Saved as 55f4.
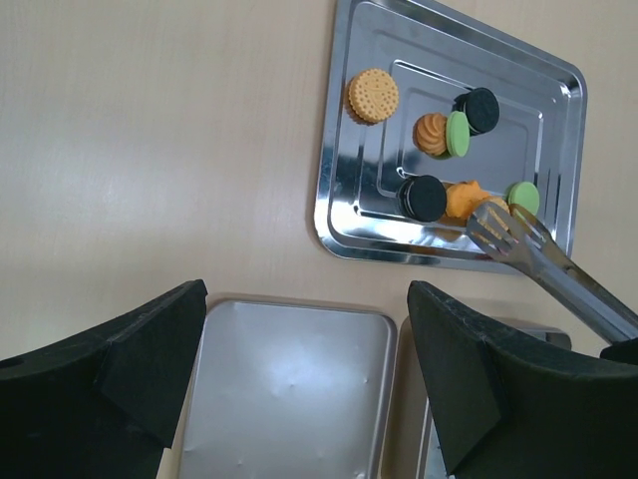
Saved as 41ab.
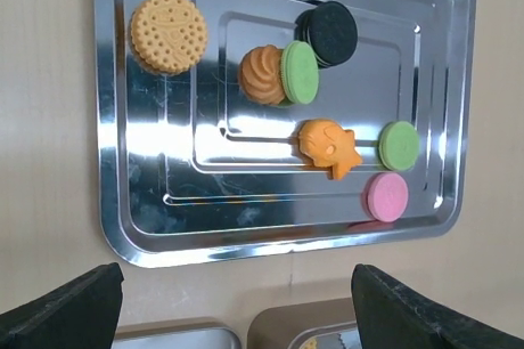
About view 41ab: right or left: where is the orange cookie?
Left.
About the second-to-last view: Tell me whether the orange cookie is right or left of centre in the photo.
Right.
